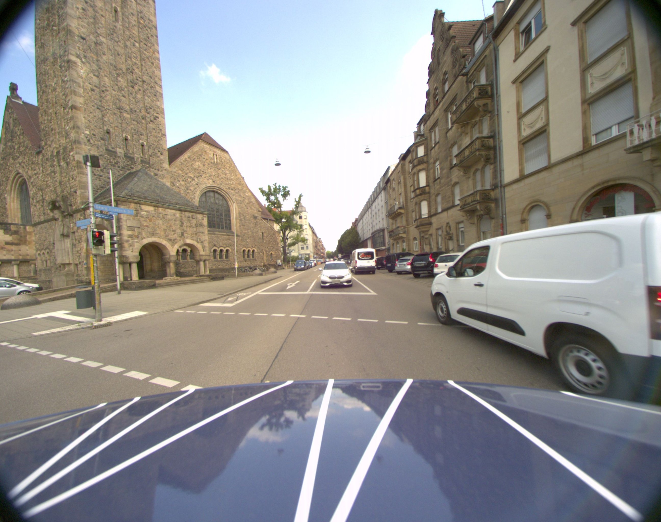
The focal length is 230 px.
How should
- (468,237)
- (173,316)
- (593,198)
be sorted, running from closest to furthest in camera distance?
(173,316), (593,198), (468,237)

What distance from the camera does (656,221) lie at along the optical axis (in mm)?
8179

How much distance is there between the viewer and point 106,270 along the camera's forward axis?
19.9 meters

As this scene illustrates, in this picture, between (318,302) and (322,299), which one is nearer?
(318,302)

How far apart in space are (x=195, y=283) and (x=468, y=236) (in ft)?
77.8

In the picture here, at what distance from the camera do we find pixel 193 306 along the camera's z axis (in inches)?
409

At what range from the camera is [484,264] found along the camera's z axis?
3.61 meters

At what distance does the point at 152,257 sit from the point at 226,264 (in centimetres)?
1029

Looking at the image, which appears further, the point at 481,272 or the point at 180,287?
the point at 180,287

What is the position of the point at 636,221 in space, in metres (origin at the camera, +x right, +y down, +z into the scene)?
(14.28, -1.95, 10.88)

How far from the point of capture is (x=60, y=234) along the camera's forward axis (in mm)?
19533

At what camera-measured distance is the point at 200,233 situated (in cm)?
2216

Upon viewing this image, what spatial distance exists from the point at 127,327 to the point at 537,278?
10.5 meters

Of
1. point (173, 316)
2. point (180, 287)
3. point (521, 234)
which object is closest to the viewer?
point (173, 316)

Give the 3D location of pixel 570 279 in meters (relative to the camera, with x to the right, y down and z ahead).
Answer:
(2.42, 0.16, 2.35)

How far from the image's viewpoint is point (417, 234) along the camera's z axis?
3117cm

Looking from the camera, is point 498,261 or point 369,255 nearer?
point 498,261

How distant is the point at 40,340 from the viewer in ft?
22.4

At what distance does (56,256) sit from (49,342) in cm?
2306

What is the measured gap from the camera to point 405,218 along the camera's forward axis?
1377 inches

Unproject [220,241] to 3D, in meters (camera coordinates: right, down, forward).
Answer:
(-15.61, -3.07, 32.52)

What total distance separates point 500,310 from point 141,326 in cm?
963

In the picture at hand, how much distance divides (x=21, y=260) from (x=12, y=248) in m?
1.23
